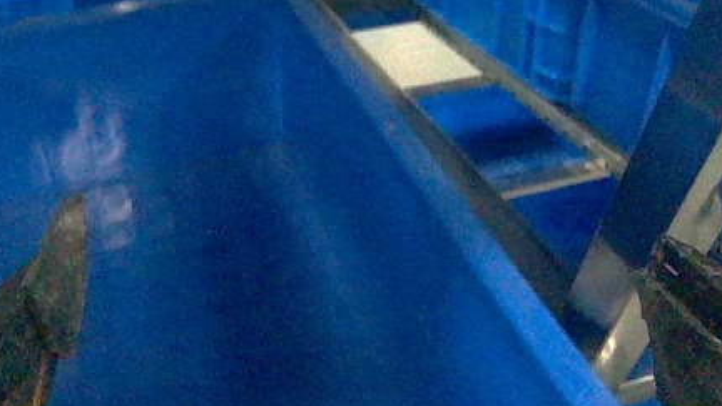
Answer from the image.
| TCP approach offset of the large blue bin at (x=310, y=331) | 26.7 centimeters |
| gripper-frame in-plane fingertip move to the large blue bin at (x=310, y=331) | 0.1 centimeters right, 30.9 centimeters down |
